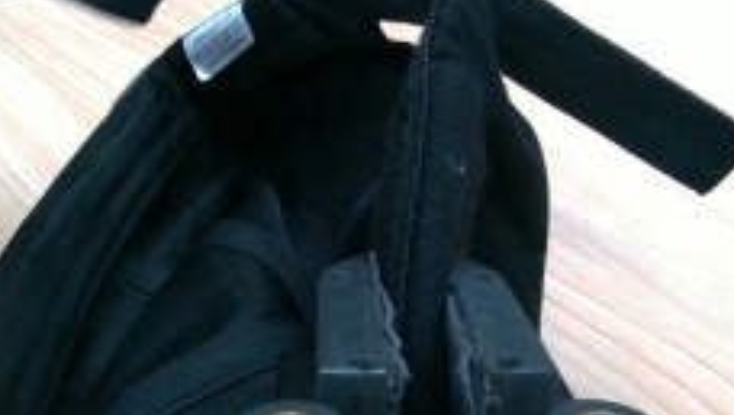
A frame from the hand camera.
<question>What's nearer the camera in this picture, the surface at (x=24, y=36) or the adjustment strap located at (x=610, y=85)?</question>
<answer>The adjustment strap located at (x=610, y=85)</answer>
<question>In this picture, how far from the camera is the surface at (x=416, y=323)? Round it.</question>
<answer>0.10 m</answer>
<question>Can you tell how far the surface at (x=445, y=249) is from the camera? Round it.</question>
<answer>0.11 m</answer>
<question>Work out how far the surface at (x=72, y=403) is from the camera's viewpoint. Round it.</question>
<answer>0.17 m</answer>
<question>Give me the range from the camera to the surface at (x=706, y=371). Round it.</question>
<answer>0.22 m</answer>
